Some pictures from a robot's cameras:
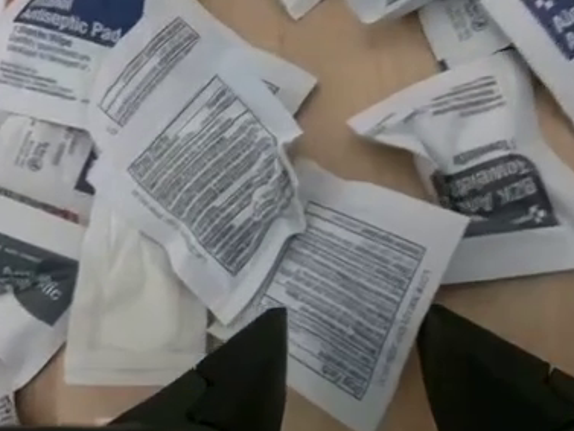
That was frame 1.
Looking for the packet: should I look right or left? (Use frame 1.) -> right
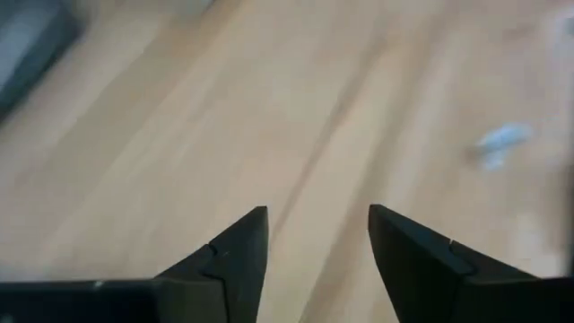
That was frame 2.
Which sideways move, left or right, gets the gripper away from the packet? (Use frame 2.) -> left
